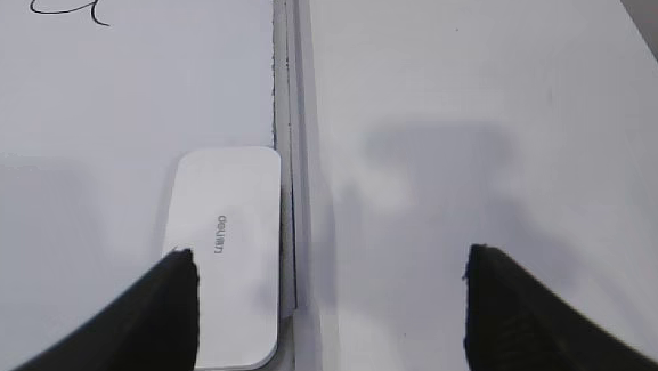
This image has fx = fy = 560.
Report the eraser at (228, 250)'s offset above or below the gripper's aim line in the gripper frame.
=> down: 8.8 centimeters
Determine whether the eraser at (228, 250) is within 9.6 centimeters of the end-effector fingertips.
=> no
